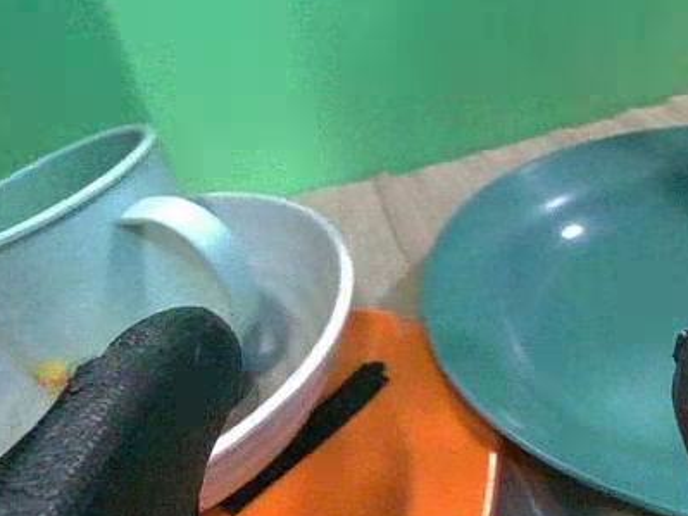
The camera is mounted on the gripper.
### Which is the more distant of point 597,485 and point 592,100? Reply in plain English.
Looking at point 597,485 and point 592,100, the one further back is point 592,100.

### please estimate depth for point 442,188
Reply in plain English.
The range from the camera to point 442,188 is 411 millimetres.

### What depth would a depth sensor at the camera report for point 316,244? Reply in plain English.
In camera coordinates, point 316,244 has a depth of 246 millimetres.

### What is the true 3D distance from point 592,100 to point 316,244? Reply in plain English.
The distance separating point 592,100 and point 316,244 is roughly 252 millimetres.

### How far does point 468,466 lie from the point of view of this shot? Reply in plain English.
Point 468,466 has a depth from the camera of 220 millimetres.

